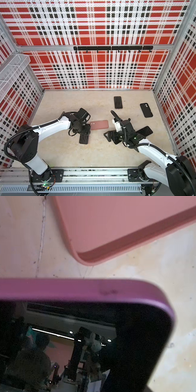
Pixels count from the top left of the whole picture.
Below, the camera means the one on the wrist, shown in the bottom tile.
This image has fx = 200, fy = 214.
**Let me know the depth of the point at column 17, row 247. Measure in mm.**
113

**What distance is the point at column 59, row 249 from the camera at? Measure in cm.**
12.4

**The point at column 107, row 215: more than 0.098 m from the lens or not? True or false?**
True.

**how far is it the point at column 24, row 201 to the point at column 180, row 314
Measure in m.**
0.136

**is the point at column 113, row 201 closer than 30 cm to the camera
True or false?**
True.

